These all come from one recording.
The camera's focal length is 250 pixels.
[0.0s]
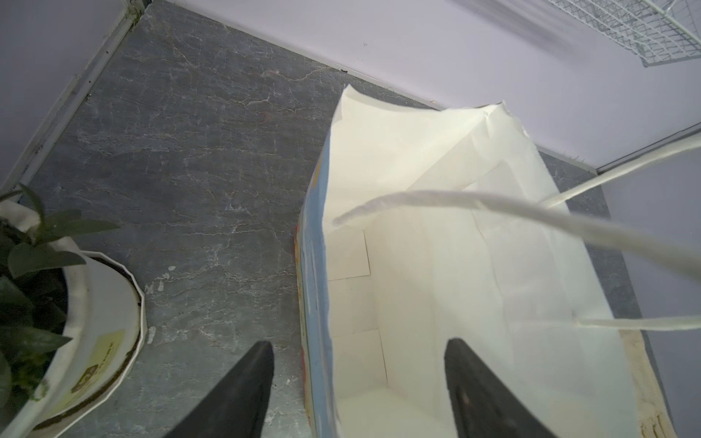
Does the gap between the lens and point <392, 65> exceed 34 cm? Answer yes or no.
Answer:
Yes.
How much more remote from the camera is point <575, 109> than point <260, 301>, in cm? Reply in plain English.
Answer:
It's 25.5 cm deeper.
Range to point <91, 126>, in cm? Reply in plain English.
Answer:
I'd say 32.2 cm.
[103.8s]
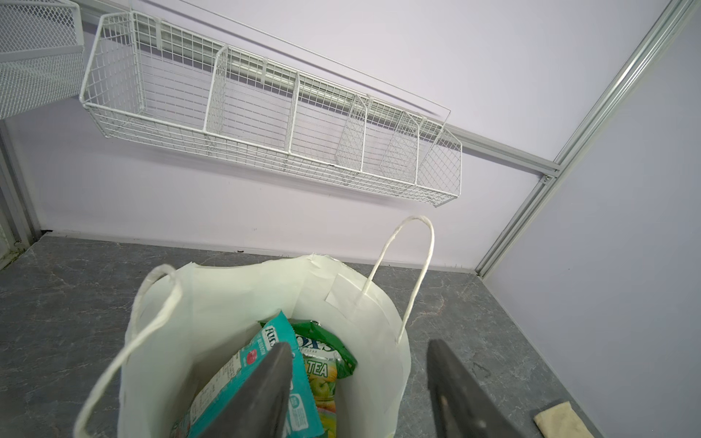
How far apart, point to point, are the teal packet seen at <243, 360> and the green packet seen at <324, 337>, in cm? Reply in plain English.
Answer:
Around 9.1 cm.
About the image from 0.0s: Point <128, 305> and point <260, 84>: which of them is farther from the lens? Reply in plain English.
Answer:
That would be point <260, 84>.
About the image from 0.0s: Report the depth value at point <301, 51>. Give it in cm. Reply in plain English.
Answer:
The depth is 48.9 cm.
